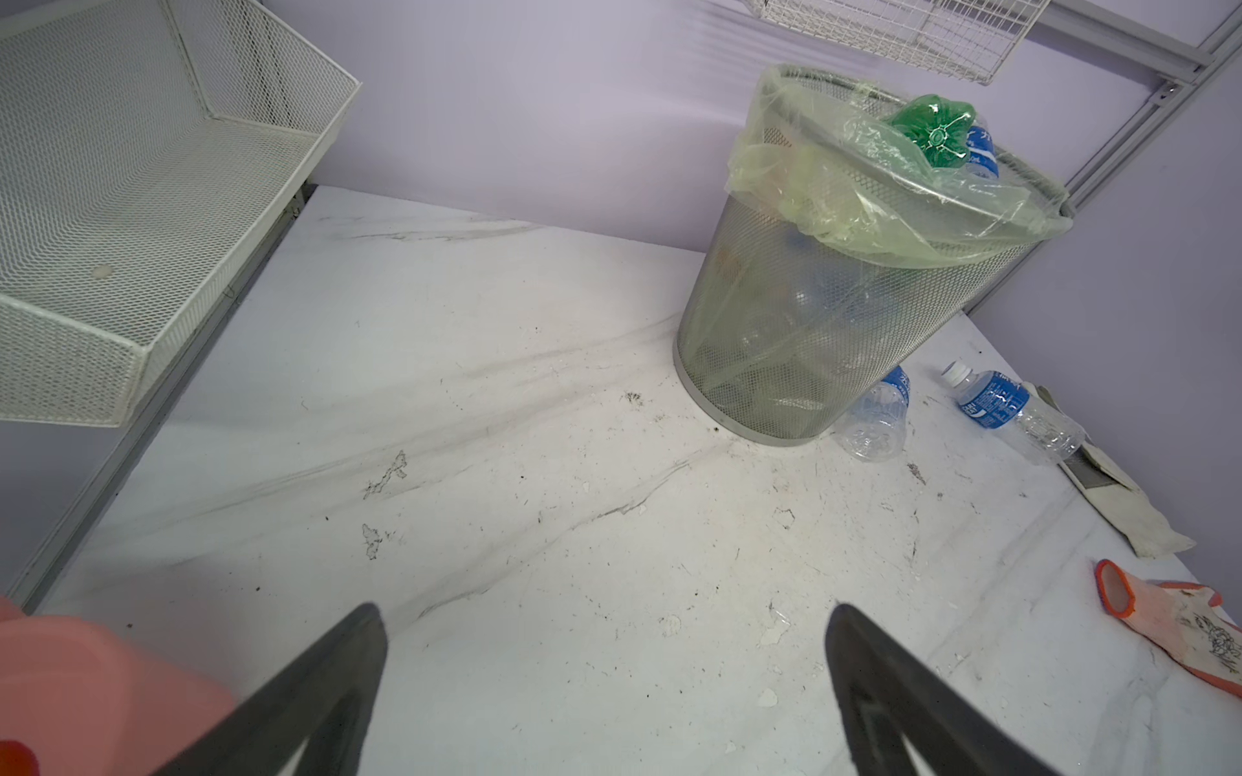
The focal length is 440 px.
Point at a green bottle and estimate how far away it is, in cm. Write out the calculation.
Location: (933, 119)
Edges: (914, 99), (968, 151)
Apparent span = sqrt((968 - 914)^2 + (151 - 99)^2) = 75 px
Physical span: about 5.7 cm
Distance from the camera = focal length * physical span / apparent span = 440 * 5.7 / 75 = 33.4 cm
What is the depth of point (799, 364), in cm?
41.0
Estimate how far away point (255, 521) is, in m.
0.326
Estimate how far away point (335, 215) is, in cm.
56.4
